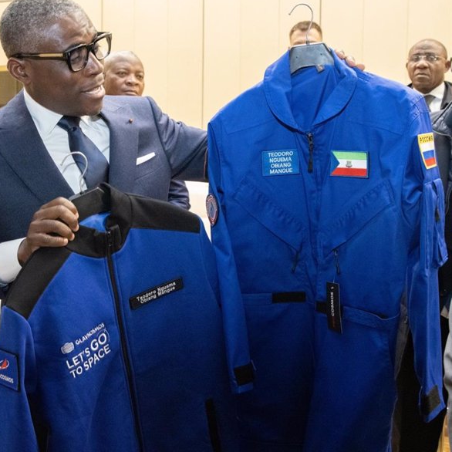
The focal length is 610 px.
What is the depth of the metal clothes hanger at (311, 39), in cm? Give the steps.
Edge pixels: (303, 3), (311, 67)
Real size ≈ 17.1 cm
Size in pixels = sqrt((311 - 303)^2 + (67 - 3)^2) = 64 px
Depth = focal length * real size / size in pixels = 610 * 17.1 / 64 = 163.0 cm
